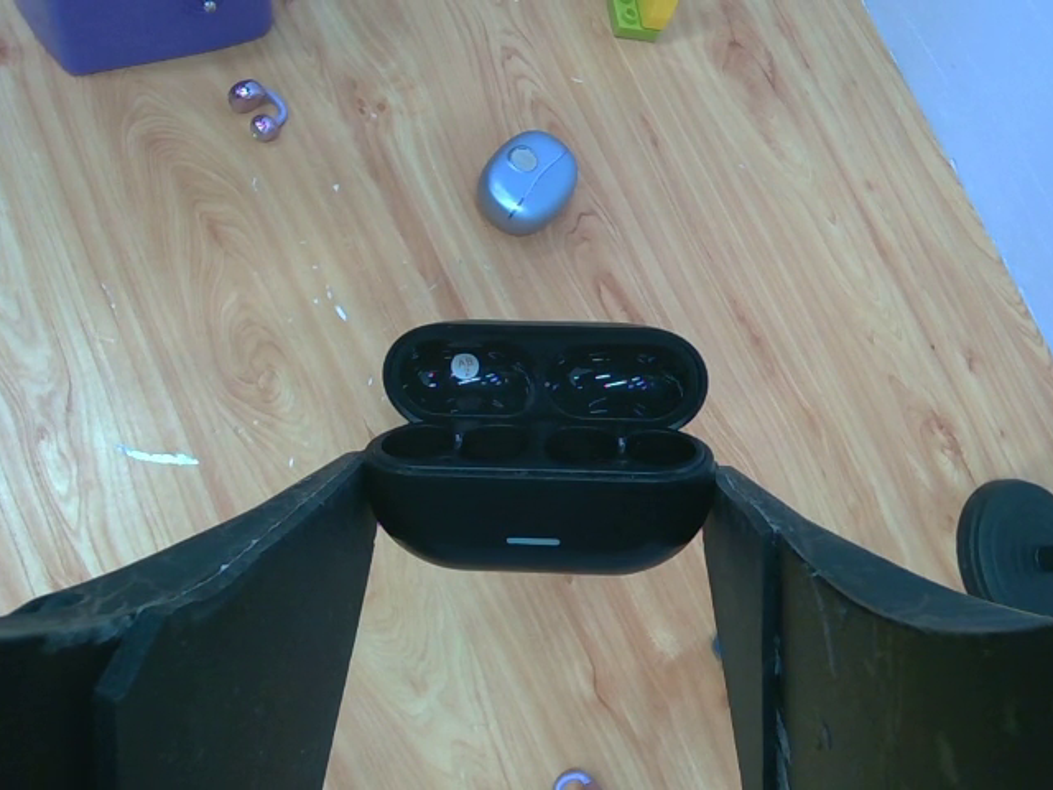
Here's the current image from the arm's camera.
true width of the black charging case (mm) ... 63
